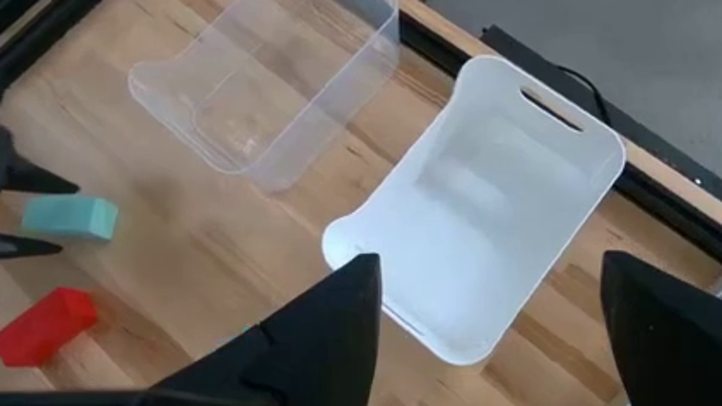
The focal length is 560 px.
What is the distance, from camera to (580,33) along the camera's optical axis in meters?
1.397

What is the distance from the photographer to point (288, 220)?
48.6cm

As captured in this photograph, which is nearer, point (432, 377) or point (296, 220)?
point (432, 377)

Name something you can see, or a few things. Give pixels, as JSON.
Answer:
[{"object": "clear bin", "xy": [264, 76]}]

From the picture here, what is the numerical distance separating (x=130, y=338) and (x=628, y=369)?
1.528 ft

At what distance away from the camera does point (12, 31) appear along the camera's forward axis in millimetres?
594

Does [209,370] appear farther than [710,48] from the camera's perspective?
No

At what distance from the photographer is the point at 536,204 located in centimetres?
44.1

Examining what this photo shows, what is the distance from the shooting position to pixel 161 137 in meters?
0.535

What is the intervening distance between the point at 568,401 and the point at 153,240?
365 mm

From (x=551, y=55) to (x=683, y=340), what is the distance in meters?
1.465

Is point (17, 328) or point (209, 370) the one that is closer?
point (209, 370)

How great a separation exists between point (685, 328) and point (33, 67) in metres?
0.645

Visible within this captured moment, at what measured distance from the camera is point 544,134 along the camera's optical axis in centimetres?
43.5

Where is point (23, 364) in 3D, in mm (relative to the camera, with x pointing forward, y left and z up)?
(479, 259, -125)

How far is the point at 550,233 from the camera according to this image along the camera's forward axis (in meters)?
0.432

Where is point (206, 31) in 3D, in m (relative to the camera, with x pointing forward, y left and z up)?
(0.554, 0.146, 0.165)

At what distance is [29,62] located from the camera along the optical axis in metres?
0.585
